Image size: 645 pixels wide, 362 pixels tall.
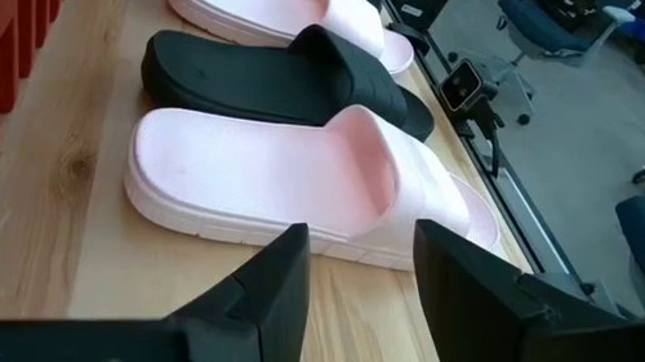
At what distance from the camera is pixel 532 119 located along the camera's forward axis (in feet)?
9.554

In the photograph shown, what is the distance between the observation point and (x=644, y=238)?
52.66 inches

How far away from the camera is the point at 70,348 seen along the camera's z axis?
3.5 cm

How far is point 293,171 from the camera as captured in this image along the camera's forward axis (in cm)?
27.2

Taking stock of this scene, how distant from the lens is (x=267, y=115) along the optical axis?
298 mm

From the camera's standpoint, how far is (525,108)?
2.985m

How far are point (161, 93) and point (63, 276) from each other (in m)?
0.126

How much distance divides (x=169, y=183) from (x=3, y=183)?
80 mm

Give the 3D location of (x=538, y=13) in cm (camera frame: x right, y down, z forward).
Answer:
(147.2, -114.4, 277.3)

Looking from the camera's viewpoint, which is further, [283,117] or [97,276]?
[283,117]

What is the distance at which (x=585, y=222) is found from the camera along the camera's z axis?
2.280 meters

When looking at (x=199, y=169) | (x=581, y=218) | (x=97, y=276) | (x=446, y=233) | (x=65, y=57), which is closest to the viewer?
(x=446, y=233)

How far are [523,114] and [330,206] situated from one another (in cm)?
304.9

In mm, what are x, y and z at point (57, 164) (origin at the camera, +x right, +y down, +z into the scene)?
(-145, -9, 228)

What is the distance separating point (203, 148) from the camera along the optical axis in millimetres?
249

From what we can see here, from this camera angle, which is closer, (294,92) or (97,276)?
(97,276)

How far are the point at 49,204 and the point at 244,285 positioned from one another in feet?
0.622

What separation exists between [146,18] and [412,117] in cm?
24.5

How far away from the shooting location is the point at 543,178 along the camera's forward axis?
241.3 centimetres

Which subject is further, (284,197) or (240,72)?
(240,72)

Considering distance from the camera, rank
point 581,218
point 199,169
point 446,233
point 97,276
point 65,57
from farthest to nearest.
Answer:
point 581,218 → point 65,57 → point 199,169 → point 97,276 → point 446,233

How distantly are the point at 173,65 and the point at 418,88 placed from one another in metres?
0.288

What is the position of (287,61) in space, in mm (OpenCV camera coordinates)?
(-30, -101, 347)
